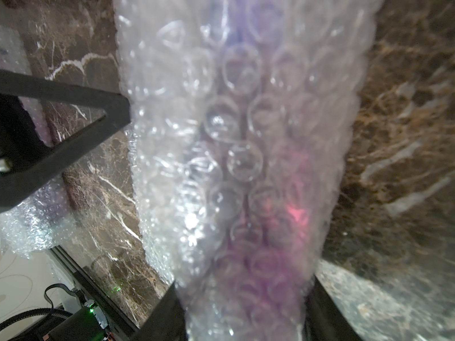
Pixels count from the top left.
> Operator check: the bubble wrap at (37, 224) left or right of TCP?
left
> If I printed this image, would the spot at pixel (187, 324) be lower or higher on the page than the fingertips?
lower
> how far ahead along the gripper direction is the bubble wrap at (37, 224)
5.2 inches
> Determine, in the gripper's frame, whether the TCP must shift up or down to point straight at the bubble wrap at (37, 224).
down
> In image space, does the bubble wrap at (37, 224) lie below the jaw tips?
no
